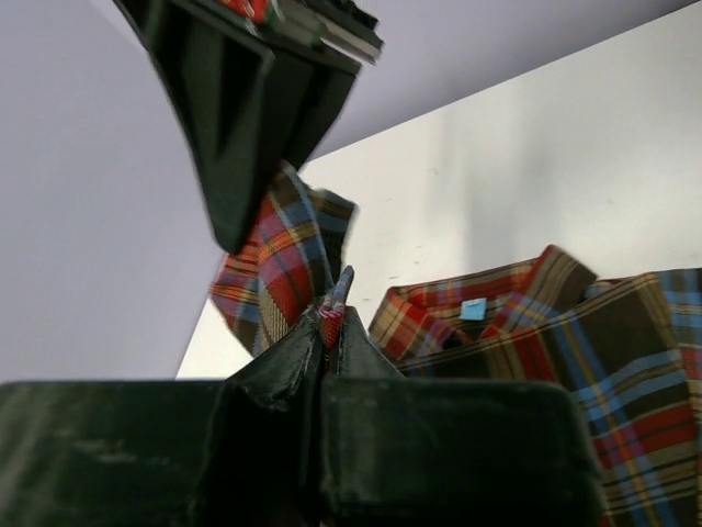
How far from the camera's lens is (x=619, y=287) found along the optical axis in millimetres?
290

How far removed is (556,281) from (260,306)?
0.812 ft

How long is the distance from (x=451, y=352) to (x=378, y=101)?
0.43m

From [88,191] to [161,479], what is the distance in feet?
1.98

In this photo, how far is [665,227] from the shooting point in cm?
32.5

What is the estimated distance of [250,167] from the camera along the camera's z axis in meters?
0.15

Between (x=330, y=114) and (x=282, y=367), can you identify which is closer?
(x=282, y=367)

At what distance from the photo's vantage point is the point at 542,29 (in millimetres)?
508

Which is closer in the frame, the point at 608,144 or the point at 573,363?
the point at 573,363

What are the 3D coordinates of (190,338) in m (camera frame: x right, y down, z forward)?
(-0.232, 0.103, 0.621)

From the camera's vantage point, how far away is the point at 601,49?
0.47m

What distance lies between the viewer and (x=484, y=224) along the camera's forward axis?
0.43 meters

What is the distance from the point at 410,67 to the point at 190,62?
48.4 cm

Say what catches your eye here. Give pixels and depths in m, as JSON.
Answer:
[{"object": "small blue neck label", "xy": [473, 310], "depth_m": 0.369}]

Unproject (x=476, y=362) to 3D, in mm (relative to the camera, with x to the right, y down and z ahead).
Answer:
(93, 71, 320)

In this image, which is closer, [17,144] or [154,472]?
[154,472]

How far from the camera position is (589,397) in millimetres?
282

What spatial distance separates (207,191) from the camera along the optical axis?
0.17 m
